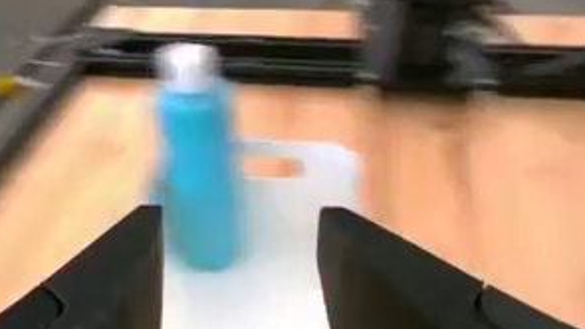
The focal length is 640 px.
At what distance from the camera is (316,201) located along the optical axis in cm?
45.7

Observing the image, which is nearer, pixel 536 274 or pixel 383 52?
pixel 536 274

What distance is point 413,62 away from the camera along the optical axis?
0.65 meters

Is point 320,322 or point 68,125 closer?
point 320,322

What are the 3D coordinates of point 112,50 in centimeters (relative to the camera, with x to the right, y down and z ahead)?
(-20.7, -13.1, 70.9)

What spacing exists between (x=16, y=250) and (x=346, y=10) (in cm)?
50.6

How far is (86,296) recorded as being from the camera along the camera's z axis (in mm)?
71

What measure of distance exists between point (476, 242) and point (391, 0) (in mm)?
249

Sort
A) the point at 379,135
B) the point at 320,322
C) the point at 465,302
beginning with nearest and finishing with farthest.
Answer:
the point at 465,302, the point at 320,322, the point at 379,135

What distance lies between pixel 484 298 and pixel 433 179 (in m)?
0.49

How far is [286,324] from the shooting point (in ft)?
1.41

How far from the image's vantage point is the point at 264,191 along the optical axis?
1.516ft

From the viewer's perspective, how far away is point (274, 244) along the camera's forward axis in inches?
18.97

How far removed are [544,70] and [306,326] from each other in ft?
1.20

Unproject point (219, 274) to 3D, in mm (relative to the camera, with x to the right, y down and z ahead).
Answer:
(-53, 78, 459)

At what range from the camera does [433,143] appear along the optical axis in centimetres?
59.2

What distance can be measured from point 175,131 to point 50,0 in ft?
9.73

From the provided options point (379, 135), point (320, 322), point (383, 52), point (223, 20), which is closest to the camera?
point (320, 322)

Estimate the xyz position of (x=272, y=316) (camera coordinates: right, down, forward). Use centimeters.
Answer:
(-1.5, 10.0, 43.4)

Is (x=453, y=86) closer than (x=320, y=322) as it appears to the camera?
No

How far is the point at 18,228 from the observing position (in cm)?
49.8

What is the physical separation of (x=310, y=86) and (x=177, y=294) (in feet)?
0.99

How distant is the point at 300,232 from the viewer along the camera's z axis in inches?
18.74
